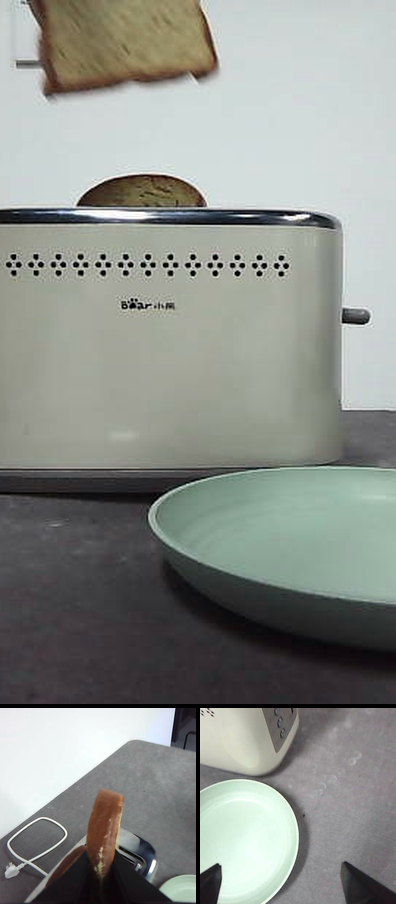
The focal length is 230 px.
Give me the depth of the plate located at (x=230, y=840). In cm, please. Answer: about 34 cm
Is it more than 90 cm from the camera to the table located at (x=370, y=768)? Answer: no
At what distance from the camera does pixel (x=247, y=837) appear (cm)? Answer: about 34 cm
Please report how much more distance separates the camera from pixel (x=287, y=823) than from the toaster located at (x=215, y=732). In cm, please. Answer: about 5 cm
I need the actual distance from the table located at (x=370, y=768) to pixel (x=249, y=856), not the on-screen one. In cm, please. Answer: about 23 cm
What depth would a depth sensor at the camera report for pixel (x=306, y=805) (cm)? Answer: about 36 cm
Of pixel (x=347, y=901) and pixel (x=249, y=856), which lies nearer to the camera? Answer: pixel (x=347, y=901)
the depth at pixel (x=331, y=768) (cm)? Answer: about 38 cm
